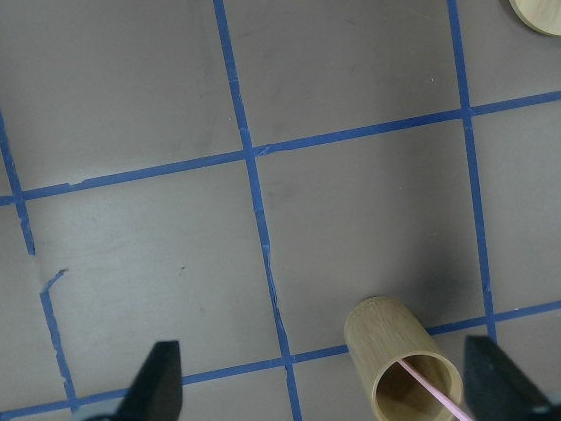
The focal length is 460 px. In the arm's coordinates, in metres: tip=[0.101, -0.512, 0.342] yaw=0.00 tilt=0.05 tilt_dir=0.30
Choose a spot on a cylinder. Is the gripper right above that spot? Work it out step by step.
Cylinder: at (384, 333)
Going straight down, the gripper lands at: (283, 209)
Gap right in the picture ~ 0.093 m
Gap up in the picture ~ -0.111 m
Picture right, in the arm's axes = (cos(yaw), sin(yaw)) = (cos(0.00), sin(0.00)) = (1.000, 0.000)
Picture up, in the arm's axes = (-sin(yaw), cos(yaw)) = (0.000, 1.000)
Move = gap right * picture right + gap up * picture up = 0.093 * (1.000, 0.000) + (-0.111) * (0.000, 1.000) = (0.093, -0.111) m
Target = tip + move = (0.101, -0.512) + (0.093, -0.111) = (0.194, -0.623) m
Distance to move = sqrt(0.093**2 + (-0.111)**2) = 0.145 m
Lined up (within 0.02 m)? 0.145 >= 0.02, so no
